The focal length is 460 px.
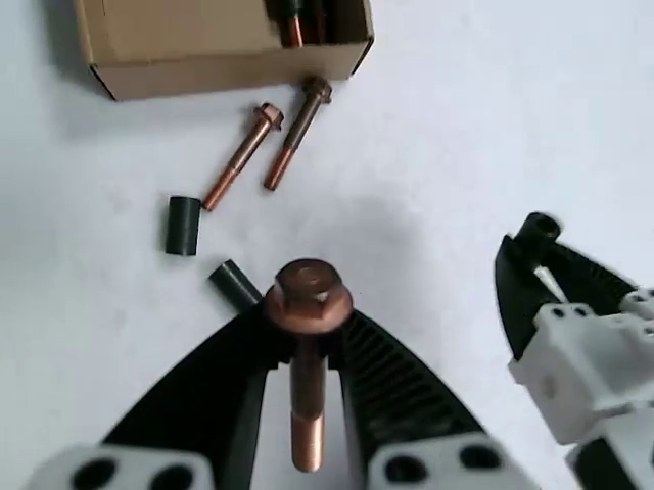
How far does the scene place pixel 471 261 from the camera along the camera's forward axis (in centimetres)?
31.5

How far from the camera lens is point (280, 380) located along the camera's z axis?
28.7 cm

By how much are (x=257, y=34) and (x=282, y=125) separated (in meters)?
0.060

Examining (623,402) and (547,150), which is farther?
(547,150)

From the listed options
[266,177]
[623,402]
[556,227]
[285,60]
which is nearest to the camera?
[623,402]

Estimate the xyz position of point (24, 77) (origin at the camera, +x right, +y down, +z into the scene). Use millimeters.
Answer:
(-180, -100, 273)

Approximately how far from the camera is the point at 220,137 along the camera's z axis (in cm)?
29.1

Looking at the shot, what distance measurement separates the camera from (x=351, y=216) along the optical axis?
302 mm

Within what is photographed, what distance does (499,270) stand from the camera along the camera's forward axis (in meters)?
0.227

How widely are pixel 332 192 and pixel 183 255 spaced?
0.333ft

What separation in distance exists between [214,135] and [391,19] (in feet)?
0.474

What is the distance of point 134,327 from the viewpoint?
275mm

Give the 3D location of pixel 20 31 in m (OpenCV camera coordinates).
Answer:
(-0.183, -0.128, 0.274)

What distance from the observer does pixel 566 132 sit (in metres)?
0.333

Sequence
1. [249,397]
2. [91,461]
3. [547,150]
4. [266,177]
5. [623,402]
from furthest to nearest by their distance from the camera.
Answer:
1. [547,150]
2. [266,177]
3. [623,402]
4. [249,397]
5. [91,461]

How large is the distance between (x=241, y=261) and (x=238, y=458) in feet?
0.691

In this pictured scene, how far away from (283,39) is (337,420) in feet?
0.804

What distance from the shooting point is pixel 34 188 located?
0.889 ft

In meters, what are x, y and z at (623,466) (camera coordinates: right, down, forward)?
(0.089, 0.067, 0.139)

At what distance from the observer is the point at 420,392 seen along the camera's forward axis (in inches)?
3.68

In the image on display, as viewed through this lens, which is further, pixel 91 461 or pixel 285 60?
pixel 285 60

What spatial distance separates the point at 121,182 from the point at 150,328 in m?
0.090

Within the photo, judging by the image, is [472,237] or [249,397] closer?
[249,397]
